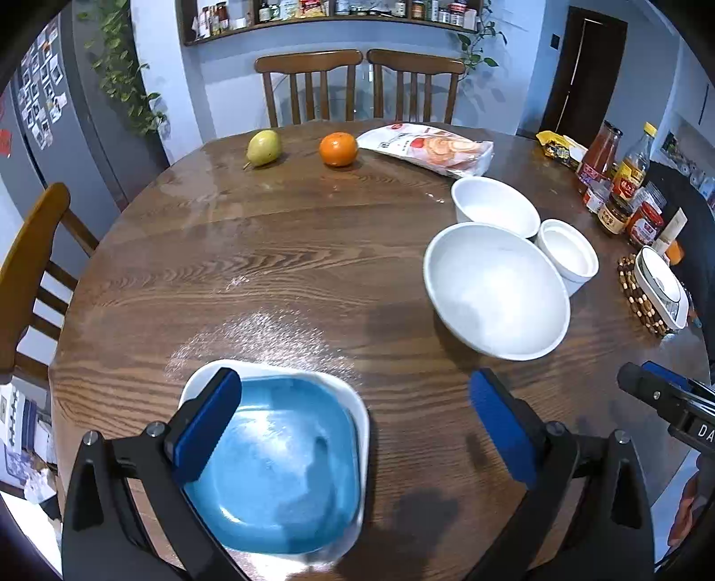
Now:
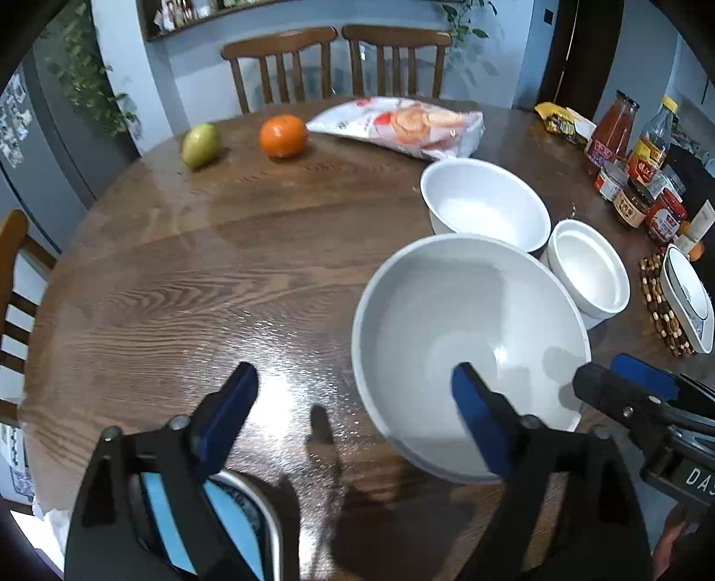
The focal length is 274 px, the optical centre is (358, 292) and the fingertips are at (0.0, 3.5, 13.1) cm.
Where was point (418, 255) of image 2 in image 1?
[453, 236]
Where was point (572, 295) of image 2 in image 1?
[556, 266]
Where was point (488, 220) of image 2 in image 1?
[497, 217]
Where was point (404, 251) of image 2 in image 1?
[444, 232]
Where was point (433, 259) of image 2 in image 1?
[463, 240]
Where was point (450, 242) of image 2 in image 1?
[475, 228]
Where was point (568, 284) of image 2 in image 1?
[552, 259]
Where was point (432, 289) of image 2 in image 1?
[461, 259]
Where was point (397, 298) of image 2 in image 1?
[441, 261]
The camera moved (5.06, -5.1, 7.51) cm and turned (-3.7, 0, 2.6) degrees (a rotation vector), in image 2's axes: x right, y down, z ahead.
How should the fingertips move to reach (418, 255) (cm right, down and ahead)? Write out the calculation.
In image 1: (453, 236)
Lens distortion: too large to triangulate
Depth by eye ≈ 15.4 cm
Right of the camera = (x − centre x) × depth / focal length = (418 − 358) × 15.4 / 274 = 3.4 cm
Down from the camera = (y − centre y) × depth / focal length = (255 − 292) × 15.4 / 274 = -2.1 cm
Offset = (right, down, depth) − fingertips = (3.4, -2.1, 15.4) − (0.0, 3.5, 13.1) = (3.4, -5.6, 2.3) cm
Would closing now pinch that exact spot? no
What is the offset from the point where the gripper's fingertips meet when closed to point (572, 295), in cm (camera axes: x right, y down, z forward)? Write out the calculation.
In image 1: (556, 266)
Lens distortion: too large to triangulate
Depth by eye ≈ 13.9 cm
Right of the camera ≈ 13.9 cm
Down from the camera ≈ 0.2 cm
Offset = (right, down, depth) − fingertips = (13.9, 0.2, 13.9) − (0.0, 3.5, 13.1) = (13.9, -3.3, 0.8) cm
Would closing now pinch that exact spot? no
